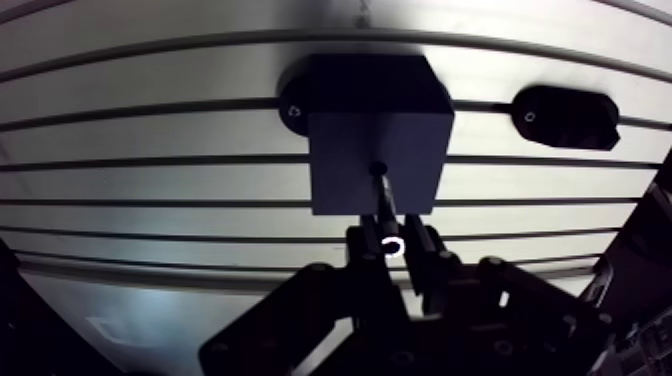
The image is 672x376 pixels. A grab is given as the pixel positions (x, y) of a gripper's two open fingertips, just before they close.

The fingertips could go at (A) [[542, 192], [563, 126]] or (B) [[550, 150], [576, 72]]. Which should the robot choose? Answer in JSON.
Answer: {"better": "B", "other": "finger_hits_object"}

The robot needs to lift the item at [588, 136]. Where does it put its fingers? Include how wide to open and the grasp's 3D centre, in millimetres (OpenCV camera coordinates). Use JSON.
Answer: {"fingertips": [[558, 151], [582, 72]], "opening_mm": 73, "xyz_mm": [191, -60, 244]}

